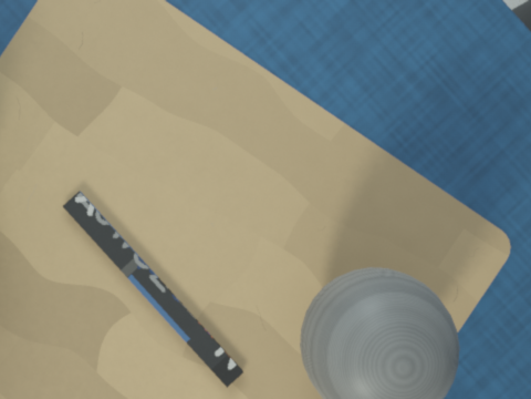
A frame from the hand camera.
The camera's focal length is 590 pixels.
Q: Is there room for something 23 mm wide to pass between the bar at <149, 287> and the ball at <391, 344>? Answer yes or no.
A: Yes
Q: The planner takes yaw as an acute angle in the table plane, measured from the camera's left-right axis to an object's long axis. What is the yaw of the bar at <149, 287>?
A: Approx. 48°
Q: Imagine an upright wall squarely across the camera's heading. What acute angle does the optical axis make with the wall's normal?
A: Approx. 83°
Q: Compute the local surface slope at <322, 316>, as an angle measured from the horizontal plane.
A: Approx. 69°
